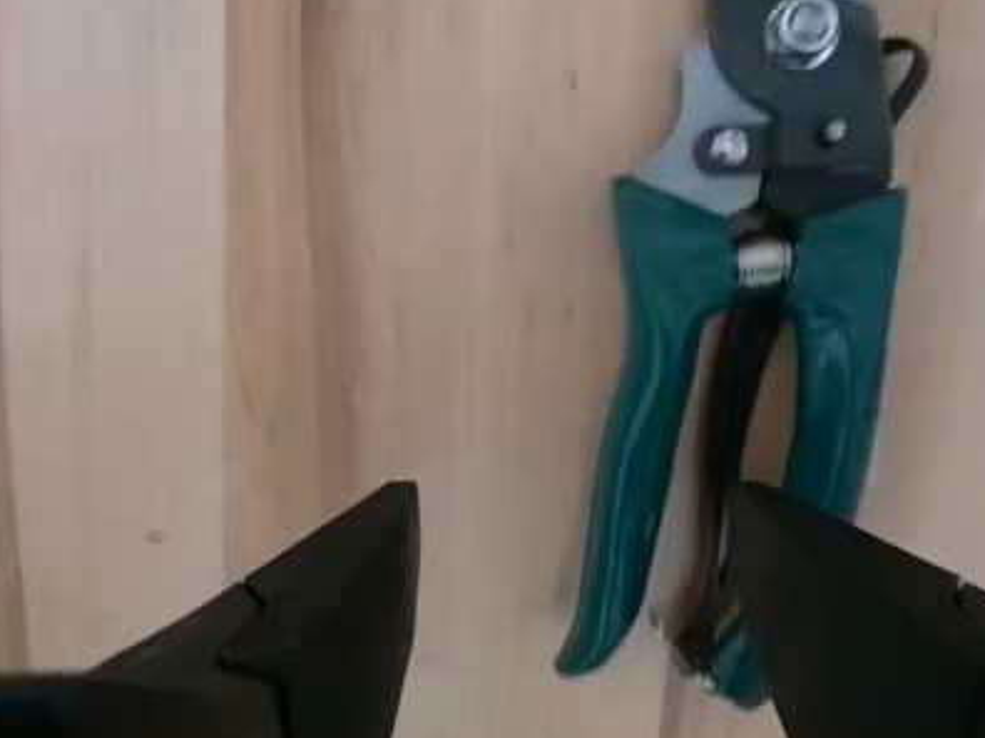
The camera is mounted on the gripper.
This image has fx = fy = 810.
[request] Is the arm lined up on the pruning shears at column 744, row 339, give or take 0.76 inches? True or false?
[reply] False
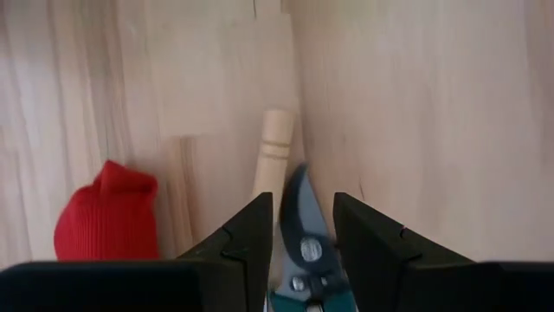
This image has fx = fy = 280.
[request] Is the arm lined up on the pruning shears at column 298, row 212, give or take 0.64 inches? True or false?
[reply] False
